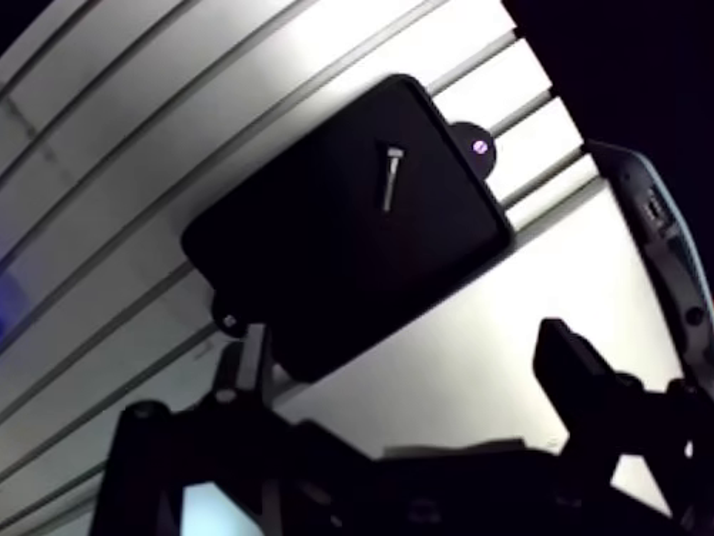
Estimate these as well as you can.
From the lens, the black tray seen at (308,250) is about 0.388m away.
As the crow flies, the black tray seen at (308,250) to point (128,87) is 0.175m.
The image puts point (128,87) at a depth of 0.347m.
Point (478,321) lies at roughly 0.415m from the camera.
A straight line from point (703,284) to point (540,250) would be 0.156m long.
